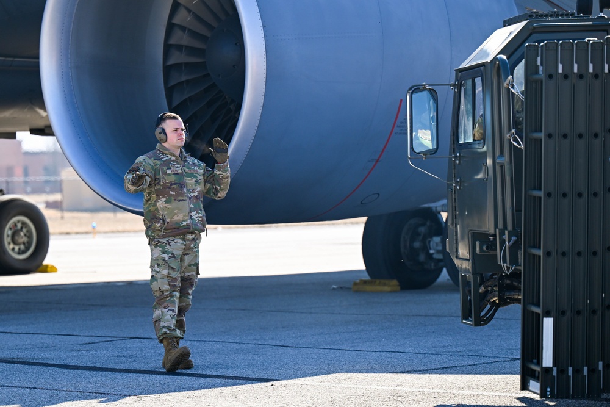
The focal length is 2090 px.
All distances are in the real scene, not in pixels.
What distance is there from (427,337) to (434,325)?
1.51m

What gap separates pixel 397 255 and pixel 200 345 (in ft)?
32.8

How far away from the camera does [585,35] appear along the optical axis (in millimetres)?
11937

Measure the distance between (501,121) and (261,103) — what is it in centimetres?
510

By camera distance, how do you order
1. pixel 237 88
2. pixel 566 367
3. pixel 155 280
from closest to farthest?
pixel 566 367 < pixel 155 280 < pixel 237 88

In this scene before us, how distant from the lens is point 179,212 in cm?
1482

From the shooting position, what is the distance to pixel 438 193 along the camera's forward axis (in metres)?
21.6

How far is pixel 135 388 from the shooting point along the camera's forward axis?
1293cm

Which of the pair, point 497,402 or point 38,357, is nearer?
point 497,402

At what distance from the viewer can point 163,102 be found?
20.6m

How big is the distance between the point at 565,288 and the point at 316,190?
816cm

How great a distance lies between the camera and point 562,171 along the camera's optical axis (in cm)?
1073

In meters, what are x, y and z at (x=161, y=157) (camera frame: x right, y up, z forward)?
(-1.04, 0.33, 15.05)

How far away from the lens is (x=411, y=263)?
2652 centimetres

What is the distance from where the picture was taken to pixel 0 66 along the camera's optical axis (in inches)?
921

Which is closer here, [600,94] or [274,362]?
[600,94]

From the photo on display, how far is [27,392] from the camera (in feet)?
42.1

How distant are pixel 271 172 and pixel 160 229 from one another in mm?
3235

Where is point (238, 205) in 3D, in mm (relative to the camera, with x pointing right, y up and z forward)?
(-588, -21, 18375)

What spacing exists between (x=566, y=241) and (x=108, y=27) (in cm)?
999

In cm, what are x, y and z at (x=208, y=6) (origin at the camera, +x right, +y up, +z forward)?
(-92, 188, 1995)

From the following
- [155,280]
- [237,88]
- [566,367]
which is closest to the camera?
[566,367]
